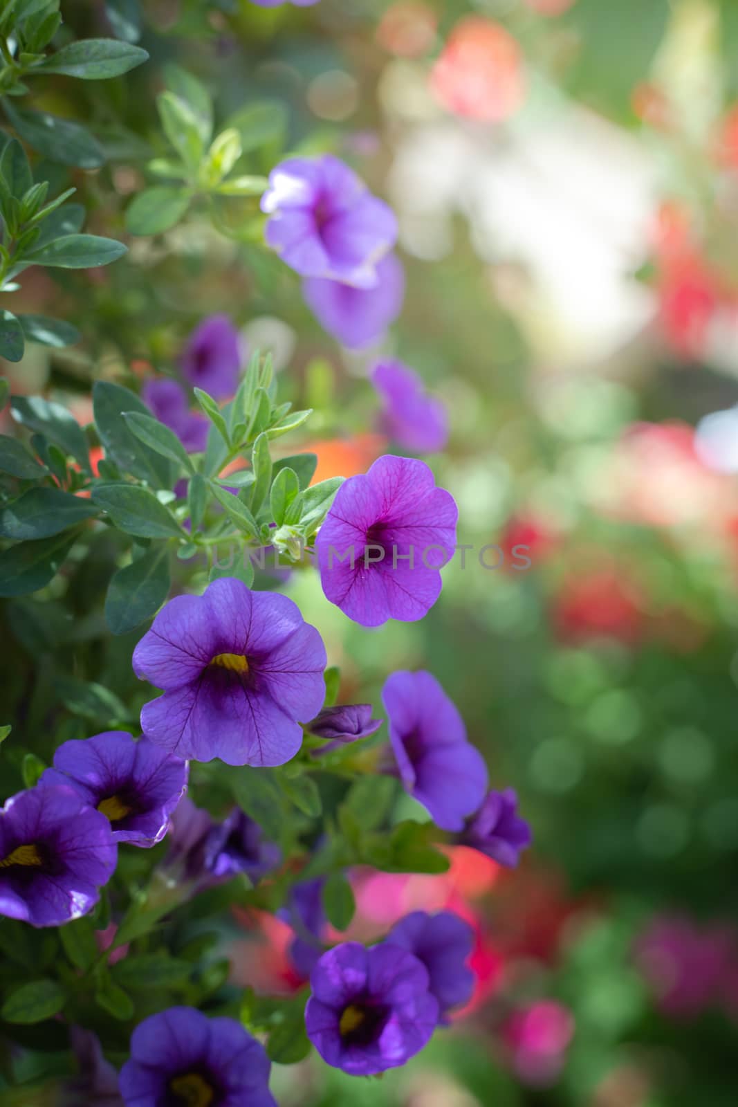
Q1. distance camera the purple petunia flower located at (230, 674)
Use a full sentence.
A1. The camera depth at the purple petunia flower located at (230, 674) is 23.1 centimetres.

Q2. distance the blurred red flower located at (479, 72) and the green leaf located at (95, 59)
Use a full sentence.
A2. Between the blurred red flower located at (479, 72) and the green leaf located at (95, 59), the distance is 38.7 centimetres.

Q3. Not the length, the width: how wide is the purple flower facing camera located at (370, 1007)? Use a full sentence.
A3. Edge to edge, the purple flower facing camera located at (370, 1007) spans 2.4 centimetres.

